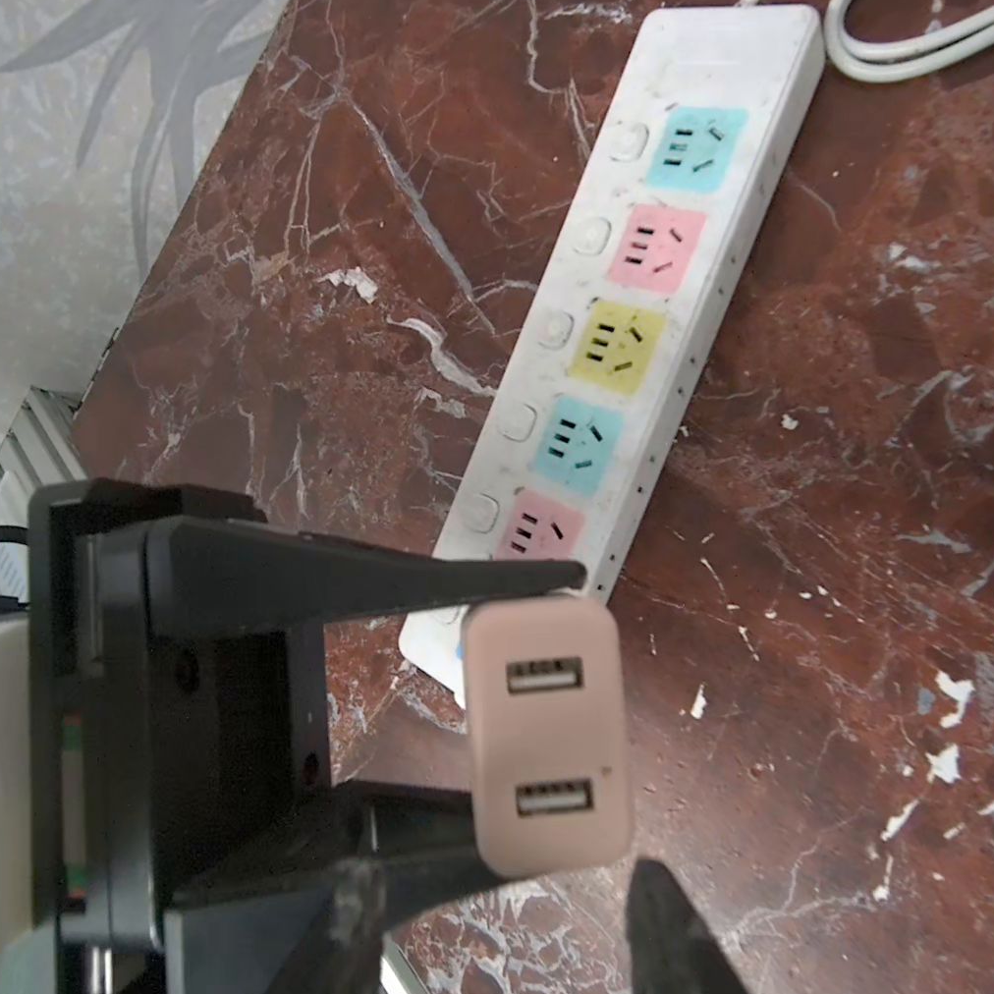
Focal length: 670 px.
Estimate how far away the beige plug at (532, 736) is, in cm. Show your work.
Actual size ≈ 2.5 cm
Opposite edges: (471, 741), (624, 729)
Apparent size = √((624 − 471)² + (741 − 729)²) = 153 px
Distance from the camera = focal length × actual size ÷ apparent size = 670 × 2.5 ÷ 153 = 10.9 cm
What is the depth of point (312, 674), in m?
0.174
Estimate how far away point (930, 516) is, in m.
0.242
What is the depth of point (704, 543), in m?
0.281
